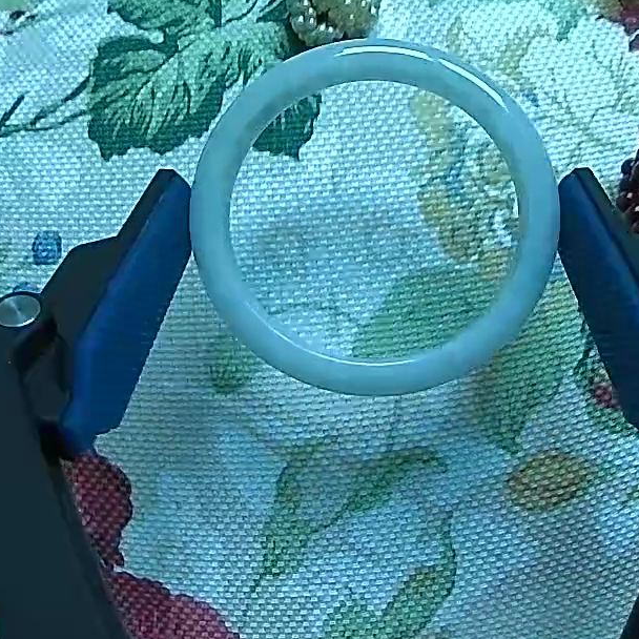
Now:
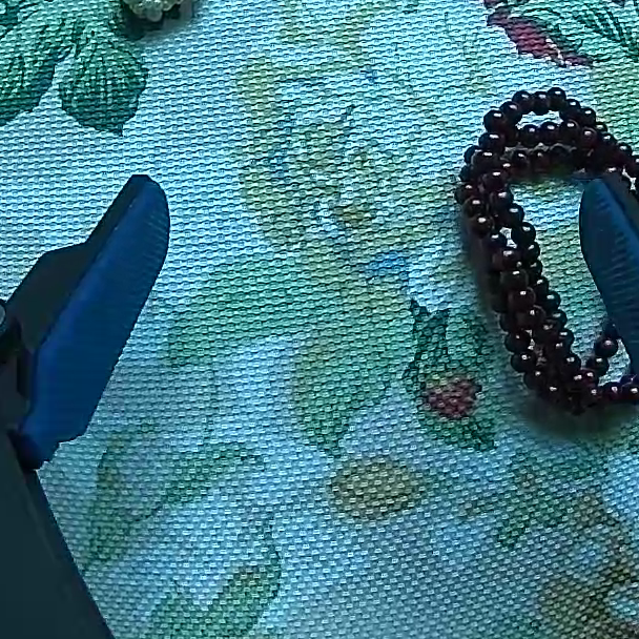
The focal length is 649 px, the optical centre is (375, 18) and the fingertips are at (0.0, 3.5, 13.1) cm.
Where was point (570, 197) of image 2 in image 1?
out of view
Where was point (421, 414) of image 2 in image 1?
[590, 407]
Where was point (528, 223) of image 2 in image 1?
out of view
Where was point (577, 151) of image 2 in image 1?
out of view
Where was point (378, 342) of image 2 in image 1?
[551, 342]
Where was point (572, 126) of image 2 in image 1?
out of view
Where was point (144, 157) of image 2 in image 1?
[322, 179]
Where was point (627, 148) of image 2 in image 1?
out of view
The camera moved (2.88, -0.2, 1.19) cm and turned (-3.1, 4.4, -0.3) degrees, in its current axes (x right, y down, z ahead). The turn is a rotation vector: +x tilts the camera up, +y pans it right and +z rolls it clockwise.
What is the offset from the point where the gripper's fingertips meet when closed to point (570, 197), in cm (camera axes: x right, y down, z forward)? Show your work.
Same point in image 1: out of view, so can't triangulate
Estimated depth: about 14.4 cm
Right of the camera: about 4.6 cm
Down from the camera: about 4.2 cm
Offset = (right, down, depth) - fingertips = (4.6, 4.2, 14.4) - (0.0, 3.5, 13.1) = (4.6, 0.7, 1.3) cm
Between the fingers? maybe
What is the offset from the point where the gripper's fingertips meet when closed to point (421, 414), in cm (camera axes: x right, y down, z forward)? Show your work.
Same point in image 1: (590, 407)
Lens distortion: too large to triangulate
Estimated depth: about 11.8 cm
Right of the camera: about 1.0 cm
Down from the camera: about 8.4 cm
Offset = (right, down, depth) - fingertips = (1.0, 8.4, 11.8) - (0.0, 3.5, 13.1) = (1.0, 4.9, -1.3) cm
Between the fingers? no
